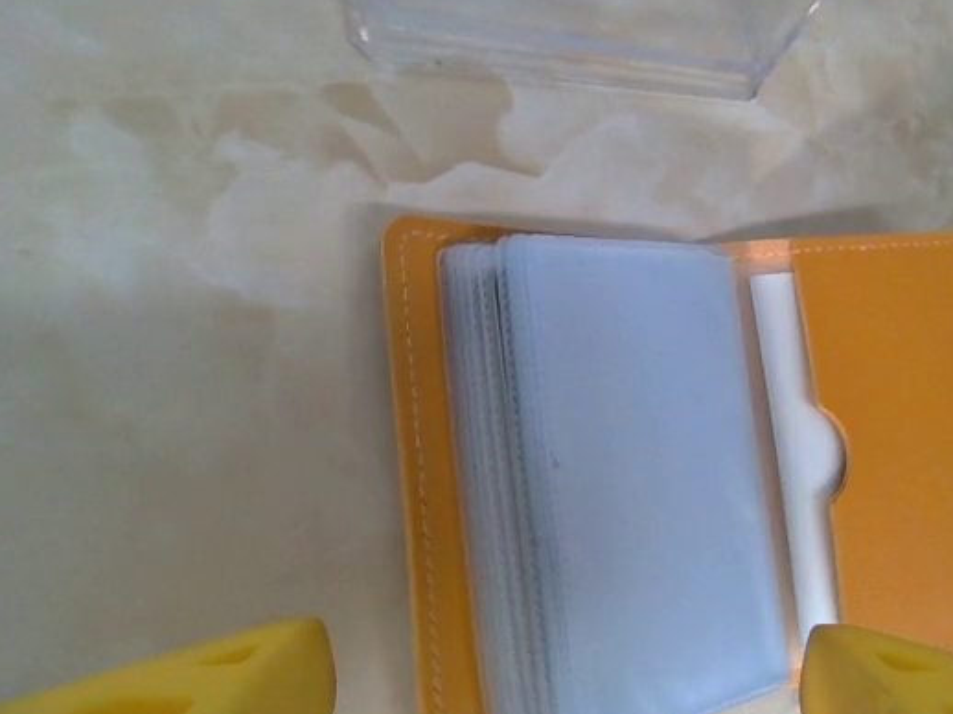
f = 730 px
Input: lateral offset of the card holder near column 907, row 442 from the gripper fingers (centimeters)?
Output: 8.2 right
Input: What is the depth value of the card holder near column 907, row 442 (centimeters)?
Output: 17.3
